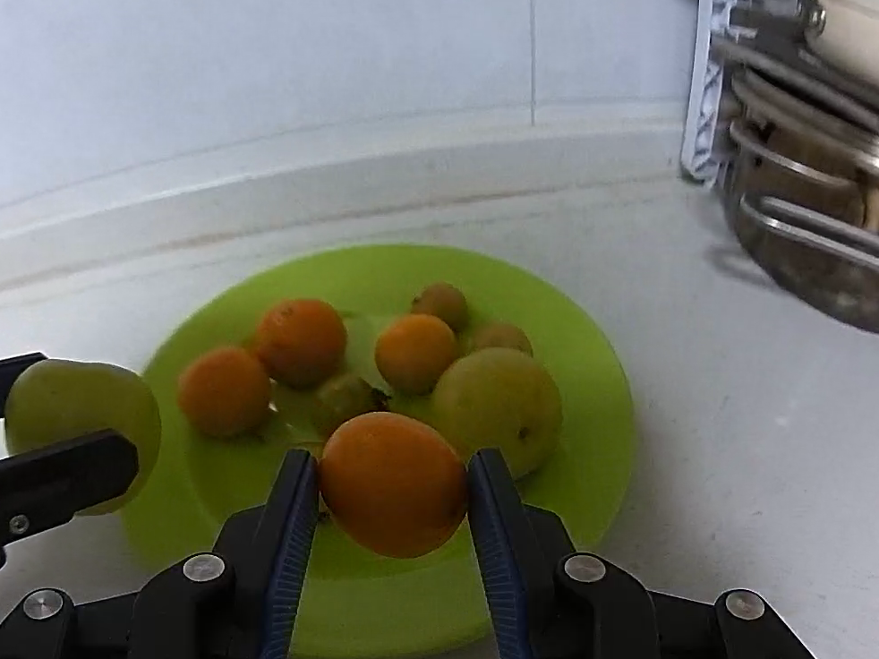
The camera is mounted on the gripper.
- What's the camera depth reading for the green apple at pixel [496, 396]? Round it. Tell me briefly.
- Somewhere near 18 cm.
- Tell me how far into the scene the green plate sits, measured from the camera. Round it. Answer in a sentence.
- The depth is 16 cm.
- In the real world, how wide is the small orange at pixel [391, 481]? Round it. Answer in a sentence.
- I'd say 3 cm.
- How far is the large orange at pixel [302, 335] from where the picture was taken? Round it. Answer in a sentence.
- That's 23 cm.
